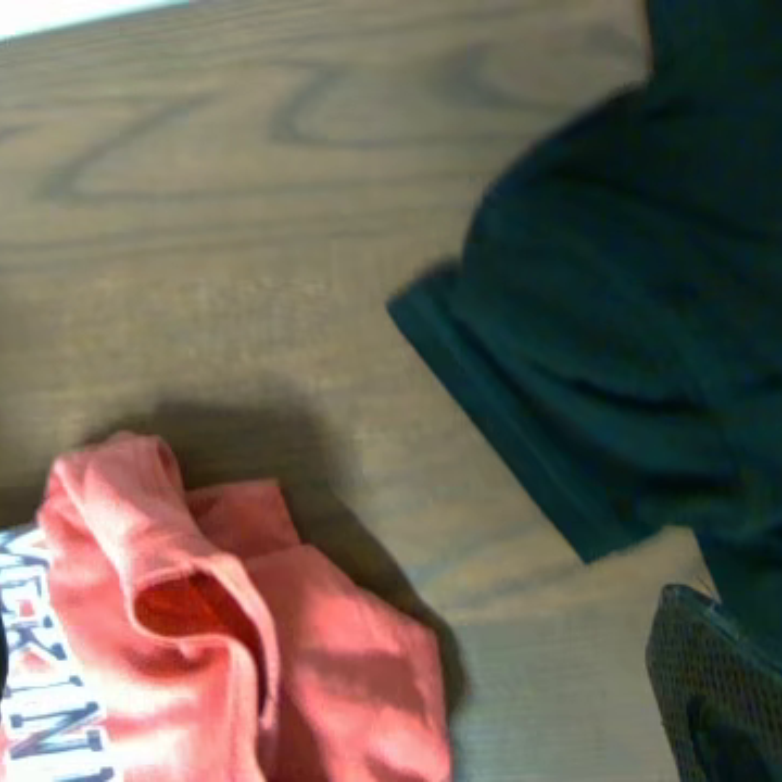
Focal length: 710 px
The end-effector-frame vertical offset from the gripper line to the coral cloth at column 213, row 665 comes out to 14.0 centimetres down.
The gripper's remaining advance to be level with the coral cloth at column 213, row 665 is 13.1 centimetres.
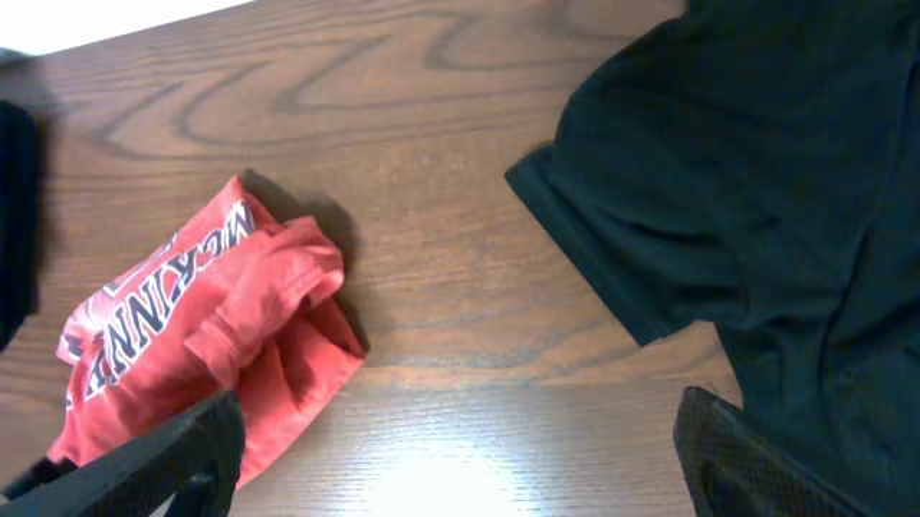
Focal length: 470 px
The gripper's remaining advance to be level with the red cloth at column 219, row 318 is 18.4 centimetres.
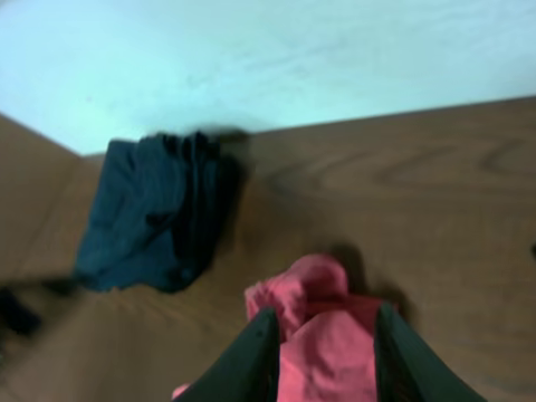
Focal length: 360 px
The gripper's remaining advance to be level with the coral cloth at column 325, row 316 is 22.2 centimetres.
